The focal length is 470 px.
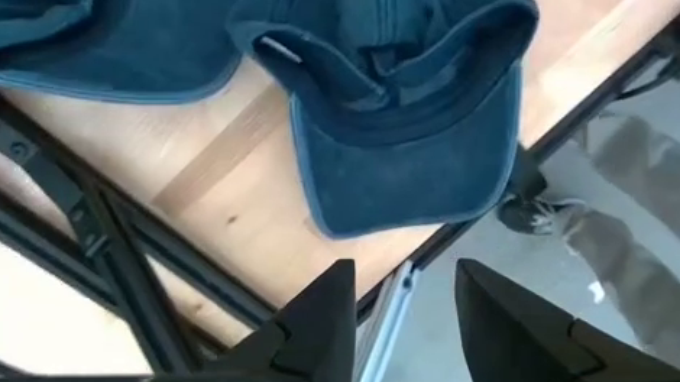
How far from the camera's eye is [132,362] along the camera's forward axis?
0.392 m

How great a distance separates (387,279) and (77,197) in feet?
0.814

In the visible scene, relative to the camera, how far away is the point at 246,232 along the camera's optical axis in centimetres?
37.5

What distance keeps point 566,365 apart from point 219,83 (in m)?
0.269

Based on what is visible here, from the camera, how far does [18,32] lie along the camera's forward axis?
260 millimetres

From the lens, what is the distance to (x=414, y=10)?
30.7 centimetres

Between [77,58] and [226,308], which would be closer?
[77,58]

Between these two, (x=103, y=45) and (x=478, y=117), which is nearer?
(x=103, y=45)

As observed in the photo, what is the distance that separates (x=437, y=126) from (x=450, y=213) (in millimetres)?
75

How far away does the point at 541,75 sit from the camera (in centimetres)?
37.0

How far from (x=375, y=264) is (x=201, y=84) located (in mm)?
208

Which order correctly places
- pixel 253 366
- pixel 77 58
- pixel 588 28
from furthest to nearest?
pixel 588 28
pixel 77 58
pixel 253 366

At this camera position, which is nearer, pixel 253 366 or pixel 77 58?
pixel 253 366

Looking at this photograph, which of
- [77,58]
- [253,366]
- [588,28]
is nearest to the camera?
[253,366]

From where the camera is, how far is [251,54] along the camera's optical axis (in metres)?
0.278

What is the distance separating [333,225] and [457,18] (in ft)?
0.552

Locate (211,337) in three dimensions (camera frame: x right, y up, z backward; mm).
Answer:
(-105, -121, -389)

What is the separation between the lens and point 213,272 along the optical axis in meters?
0.370

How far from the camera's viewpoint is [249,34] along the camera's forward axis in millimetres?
281

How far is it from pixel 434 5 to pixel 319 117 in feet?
0.354

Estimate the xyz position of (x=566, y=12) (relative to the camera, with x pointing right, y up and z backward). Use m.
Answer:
(0.175, 0.138, -0.354)

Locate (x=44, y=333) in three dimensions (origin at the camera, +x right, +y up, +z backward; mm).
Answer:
(-228, -110, -367)

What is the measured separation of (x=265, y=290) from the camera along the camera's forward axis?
39.6 cm
